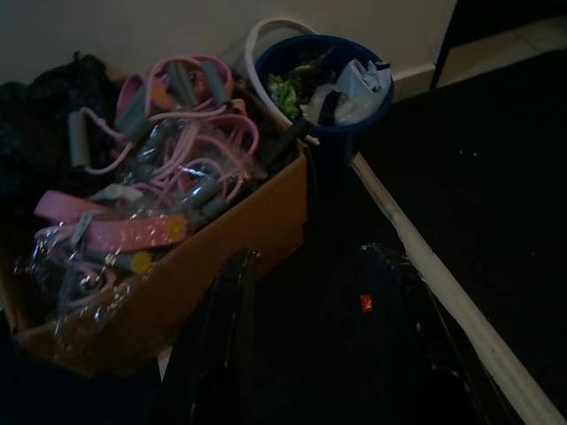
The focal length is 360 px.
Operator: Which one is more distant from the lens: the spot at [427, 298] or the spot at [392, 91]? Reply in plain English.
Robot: I think the spot at [392, 91].
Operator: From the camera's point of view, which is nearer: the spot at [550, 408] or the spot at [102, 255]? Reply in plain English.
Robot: The spot at [102, 255] is the nearer one.
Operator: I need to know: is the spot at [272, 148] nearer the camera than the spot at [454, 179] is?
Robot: yes
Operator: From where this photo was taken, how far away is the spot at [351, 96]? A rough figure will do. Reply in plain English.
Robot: 783 mm.
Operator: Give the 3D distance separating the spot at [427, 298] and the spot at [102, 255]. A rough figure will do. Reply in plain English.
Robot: Around 492 mm.
